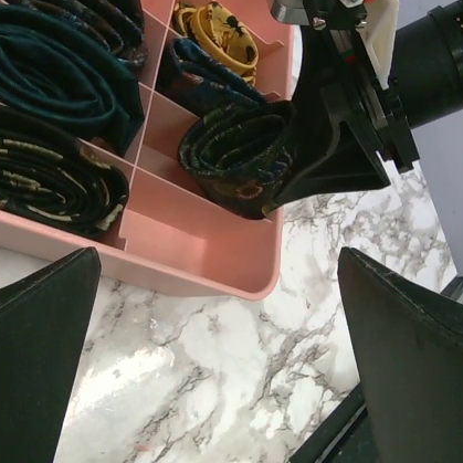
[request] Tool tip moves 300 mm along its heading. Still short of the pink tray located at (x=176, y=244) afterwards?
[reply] no
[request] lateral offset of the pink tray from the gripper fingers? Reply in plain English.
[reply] Around 41 mm to the left.
